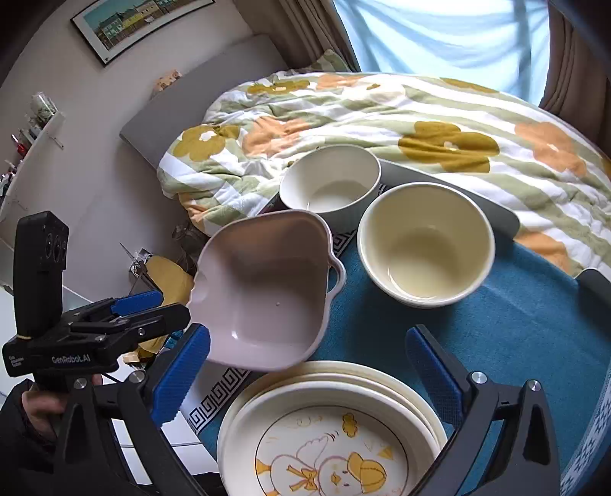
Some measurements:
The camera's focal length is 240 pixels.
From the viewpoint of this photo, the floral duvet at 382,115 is 0.645 m away.
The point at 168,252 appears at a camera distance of 1.282 m.
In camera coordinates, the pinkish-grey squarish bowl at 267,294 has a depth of 0.256 m.
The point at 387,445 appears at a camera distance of 0.126 m.
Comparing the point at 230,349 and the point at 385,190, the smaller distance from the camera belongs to the point at 230,349.
